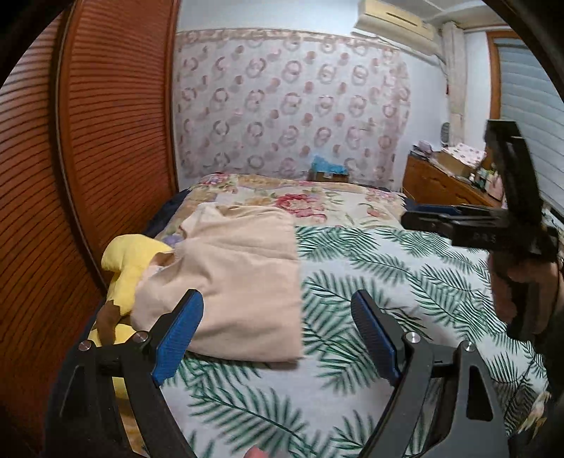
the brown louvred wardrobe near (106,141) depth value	475 millimeters
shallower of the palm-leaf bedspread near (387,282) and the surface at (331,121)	the palm-leaf bedspread near (387,282)
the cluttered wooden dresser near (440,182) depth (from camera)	1354 millimeters
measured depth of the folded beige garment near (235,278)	237 millimeters
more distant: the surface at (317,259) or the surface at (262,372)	the surface at (317,259)
